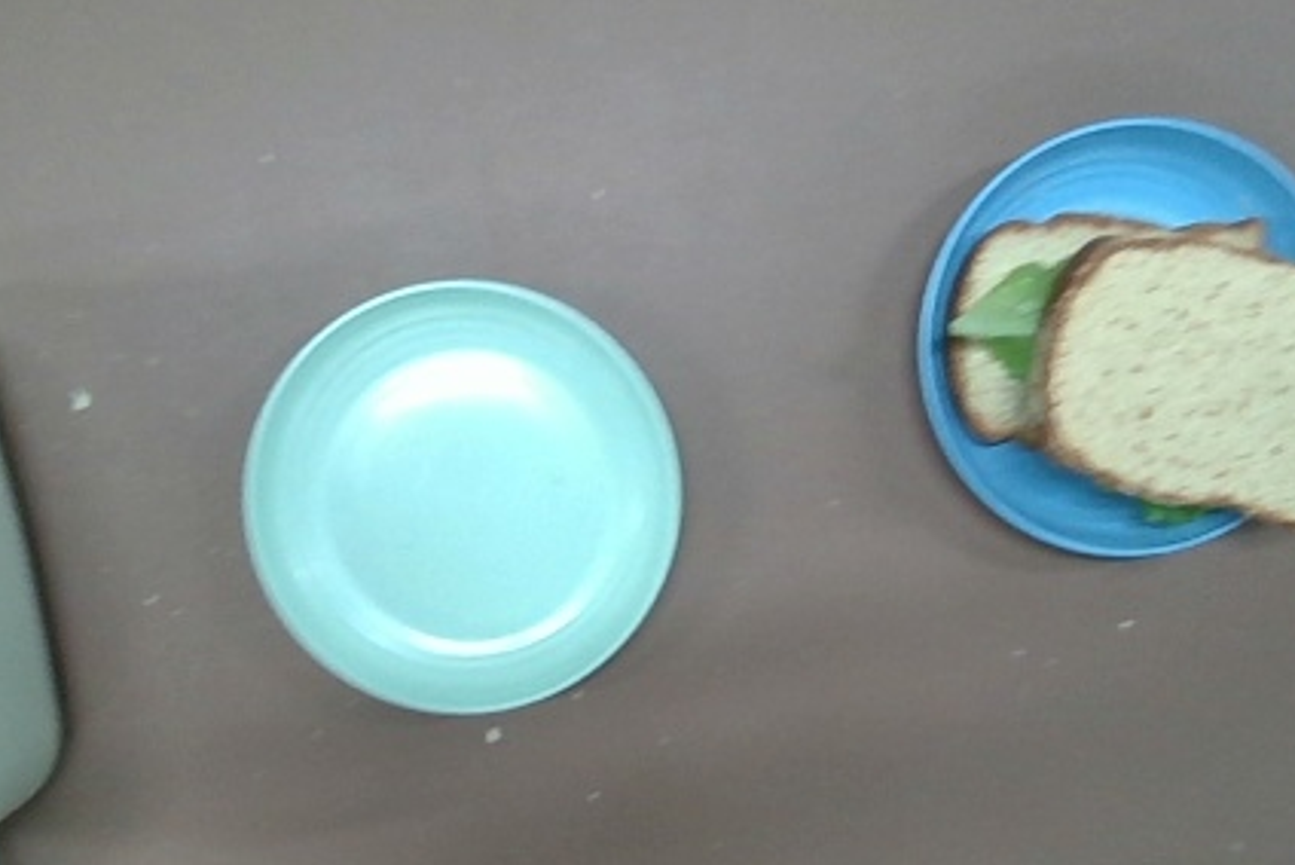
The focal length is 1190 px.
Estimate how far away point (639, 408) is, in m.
0.543
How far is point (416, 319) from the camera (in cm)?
54.0
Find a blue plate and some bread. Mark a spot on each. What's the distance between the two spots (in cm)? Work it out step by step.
Blue plate: pixel (1162, 169), depth ≈ 55.0 cm
Bread: pixel (1204, 368), depth ≈ 49.9 cm
Difference in the image plane ≈ 10.0 cm
Depth difference = 55.0 - 49.9 = 5.1 cm
Total distance = √(difference in the image plane² + depth difference²) = √(10.0² + 5.1²) = 11.2 cm
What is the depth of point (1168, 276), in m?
0.493
